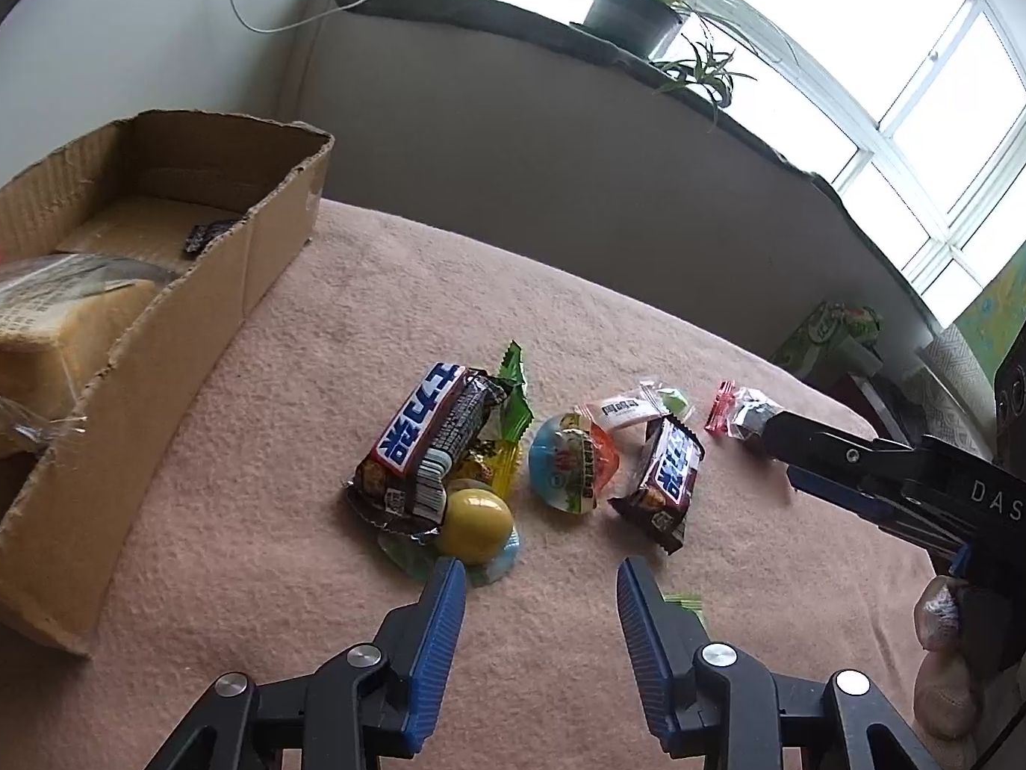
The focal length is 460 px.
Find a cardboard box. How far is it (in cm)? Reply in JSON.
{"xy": [216, 164], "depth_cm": 18.2}
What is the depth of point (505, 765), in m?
0.118
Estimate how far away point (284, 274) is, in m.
0.199
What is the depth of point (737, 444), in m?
0.288
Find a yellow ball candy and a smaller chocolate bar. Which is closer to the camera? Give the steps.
Yellow ball candy: at (477, 521), depth ≈ 15.2 cm
Smaller chocolate bar: at (655, 505), depth ≈ 19.4 cm
Depths: 15.2 < 19.4
Answer: yellow ball candy
